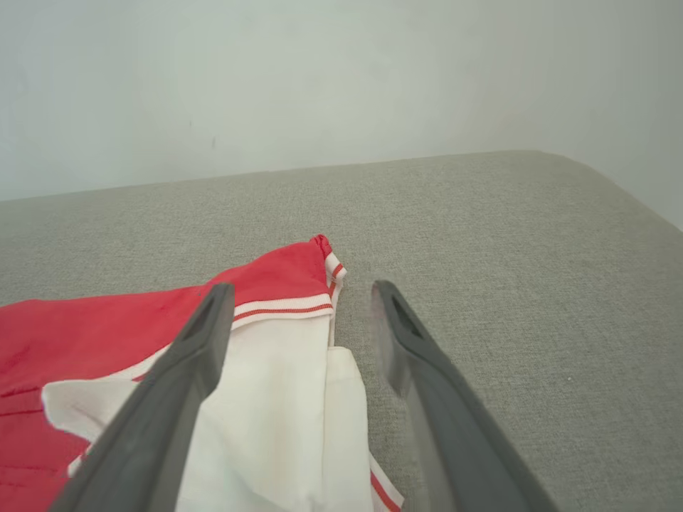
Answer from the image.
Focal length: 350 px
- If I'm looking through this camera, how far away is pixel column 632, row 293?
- ~24.6 centimeters
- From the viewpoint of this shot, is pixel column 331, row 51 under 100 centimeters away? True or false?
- true
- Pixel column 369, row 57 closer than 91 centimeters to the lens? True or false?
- true
